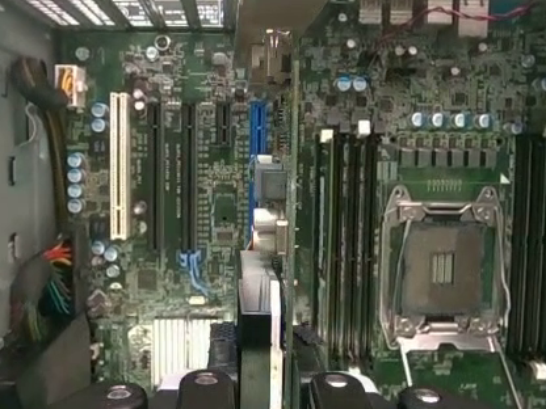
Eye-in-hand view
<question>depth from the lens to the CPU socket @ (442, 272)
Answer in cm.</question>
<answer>33.0 cm</answer>
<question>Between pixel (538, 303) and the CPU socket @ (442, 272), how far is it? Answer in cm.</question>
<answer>6.5 cm</answer>
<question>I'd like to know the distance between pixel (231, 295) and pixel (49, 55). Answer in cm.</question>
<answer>18.0 cm</answer>
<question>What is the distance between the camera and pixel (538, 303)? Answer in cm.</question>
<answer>33.7 cm</answer>
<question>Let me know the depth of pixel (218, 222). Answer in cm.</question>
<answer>31.6 cm</answer>
